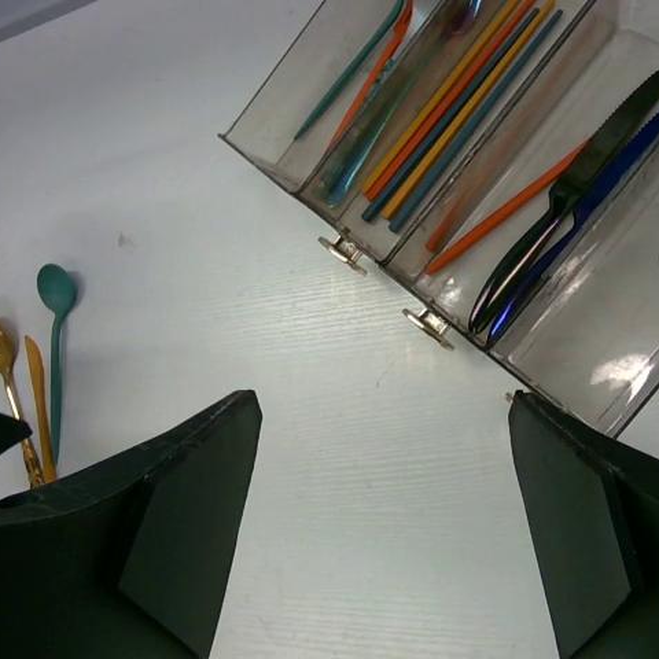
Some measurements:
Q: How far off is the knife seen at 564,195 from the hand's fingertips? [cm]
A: 24.7cm
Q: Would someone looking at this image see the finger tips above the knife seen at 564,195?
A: no
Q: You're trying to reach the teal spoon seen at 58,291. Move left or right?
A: left
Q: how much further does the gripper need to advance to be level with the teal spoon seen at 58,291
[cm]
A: 25.1cm
